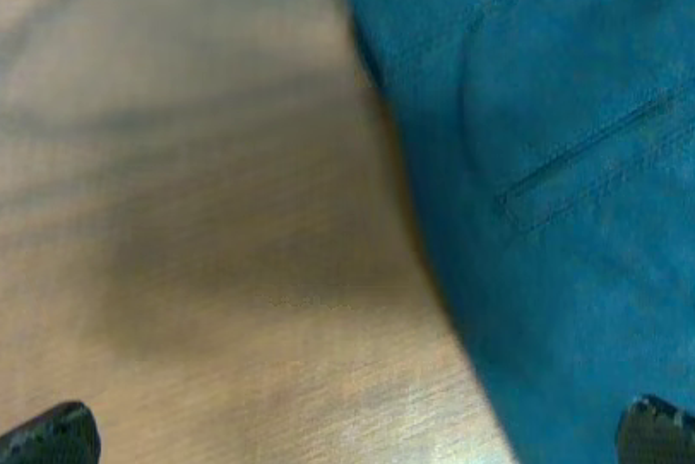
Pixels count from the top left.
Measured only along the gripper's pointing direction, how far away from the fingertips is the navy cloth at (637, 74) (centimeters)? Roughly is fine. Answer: 13 centimetres.
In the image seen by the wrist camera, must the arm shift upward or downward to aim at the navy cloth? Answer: Up.
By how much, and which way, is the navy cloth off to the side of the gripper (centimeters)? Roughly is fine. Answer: 10 centimetres to the right.
